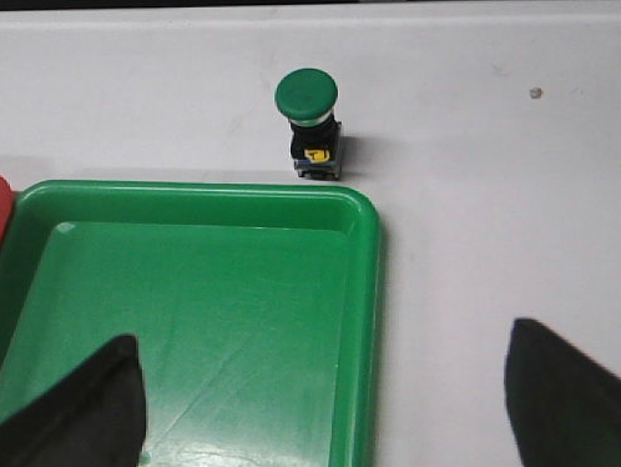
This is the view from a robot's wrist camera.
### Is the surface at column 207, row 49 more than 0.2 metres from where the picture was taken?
yes

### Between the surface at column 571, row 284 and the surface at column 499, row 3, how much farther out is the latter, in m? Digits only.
0.106

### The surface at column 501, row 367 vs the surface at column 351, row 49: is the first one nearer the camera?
yes

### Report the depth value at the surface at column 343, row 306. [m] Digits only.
0.379

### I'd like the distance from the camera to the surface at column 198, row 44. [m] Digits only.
0.501

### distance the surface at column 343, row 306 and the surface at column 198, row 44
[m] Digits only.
0.259

